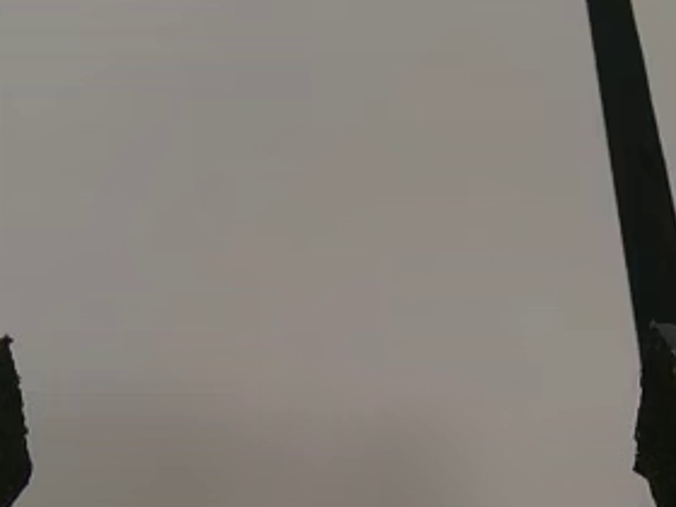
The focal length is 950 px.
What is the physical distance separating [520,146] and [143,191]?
0.17m

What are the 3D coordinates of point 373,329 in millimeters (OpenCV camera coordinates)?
(14, 30, 370)

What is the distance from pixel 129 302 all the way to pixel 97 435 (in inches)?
2.53

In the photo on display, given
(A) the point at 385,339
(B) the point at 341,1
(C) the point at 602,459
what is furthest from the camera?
(B) the point at 341,1

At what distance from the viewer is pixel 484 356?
1.177ft

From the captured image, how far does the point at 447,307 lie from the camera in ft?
1.24

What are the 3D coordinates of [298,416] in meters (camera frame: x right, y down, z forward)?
(-0.014, 0.059, 0.342)

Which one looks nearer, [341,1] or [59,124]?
[59,124]

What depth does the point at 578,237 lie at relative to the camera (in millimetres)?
402

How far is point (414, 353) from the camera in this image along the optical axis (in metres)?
0.36

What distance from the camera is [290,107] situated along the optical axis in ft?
1.55

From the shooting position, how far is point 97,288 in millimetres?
391

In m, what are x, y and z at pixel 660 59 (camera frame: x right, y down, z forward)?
(0.165, -0.099, 0.491)

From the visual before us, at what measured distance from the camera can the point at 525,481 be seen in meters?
0.32

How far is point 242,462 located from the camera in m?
0.33

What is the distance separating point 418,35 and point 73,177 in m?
0.19

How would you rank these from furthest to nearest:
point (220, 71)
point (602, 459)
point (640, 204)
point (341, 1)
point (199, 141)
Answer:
point (341, 1) → point (220, 71) → point (199, 141) → point (640, 204) → point (602, 459)

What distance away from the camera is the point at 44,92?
488 mm

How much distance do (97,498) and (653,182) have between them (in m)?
0.27

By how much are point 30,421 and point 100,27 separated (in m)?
0.26

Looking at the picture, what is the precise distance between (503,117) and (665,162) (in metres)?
0.08

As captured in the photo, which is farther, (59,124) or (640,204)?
(59,124)
